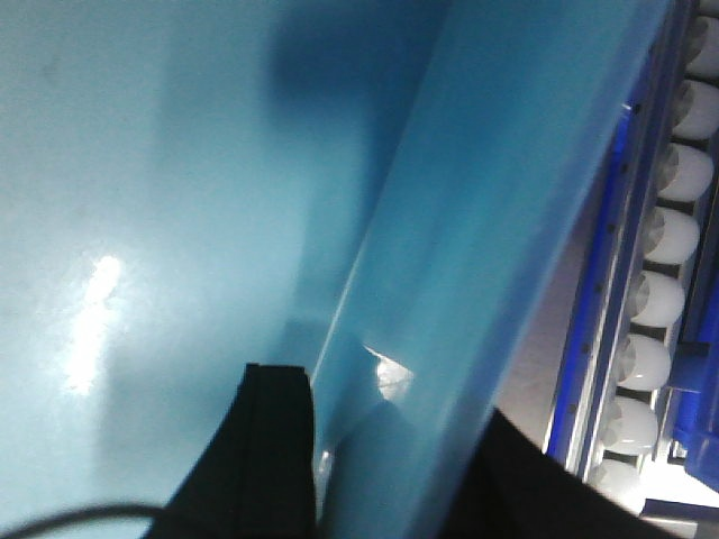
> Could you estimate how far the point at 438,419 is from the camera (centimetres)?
7.9
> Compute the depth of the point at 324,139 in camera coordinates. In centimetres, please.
16.3
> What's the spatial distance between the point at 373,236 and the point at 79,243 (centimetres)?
8.2
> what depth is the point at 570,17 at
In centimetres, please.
8.2
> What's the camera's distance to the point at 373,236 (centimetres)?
16.4
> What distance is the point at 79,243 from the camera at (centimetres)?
15.5
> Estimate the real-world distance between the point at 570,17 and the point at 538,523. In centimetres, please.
6.9
